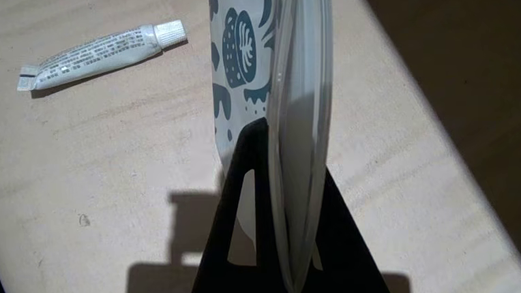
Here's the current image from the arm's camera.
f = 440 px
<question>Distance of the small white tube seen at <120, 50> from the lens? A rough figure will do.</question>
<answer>19 centimeters</answer>
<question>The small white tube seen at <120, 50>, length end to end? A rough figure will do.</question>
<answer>8 centimeters</answer>
